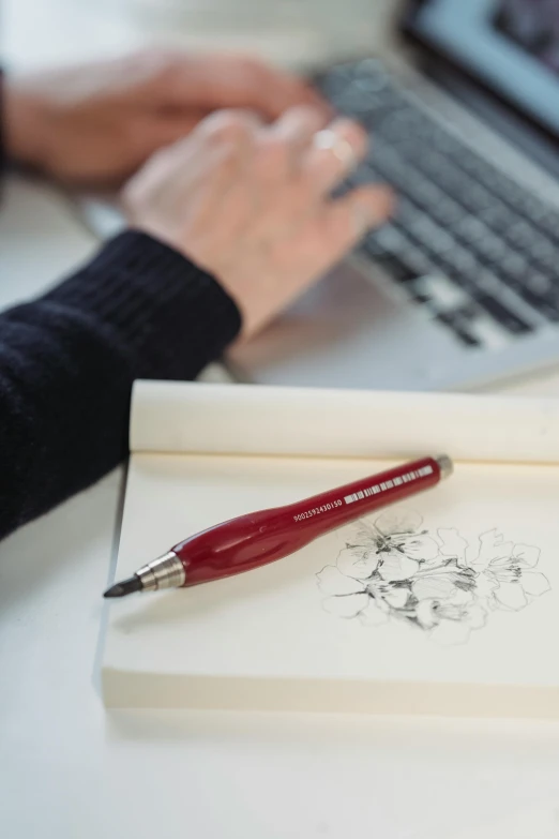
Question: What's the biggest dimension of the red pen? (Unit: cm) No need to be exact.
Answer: 14

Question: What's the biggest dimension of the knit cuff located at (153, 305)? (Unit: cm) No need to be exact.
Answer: 7

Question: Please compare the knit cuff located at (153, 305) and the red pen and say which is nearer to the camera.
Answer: red pen

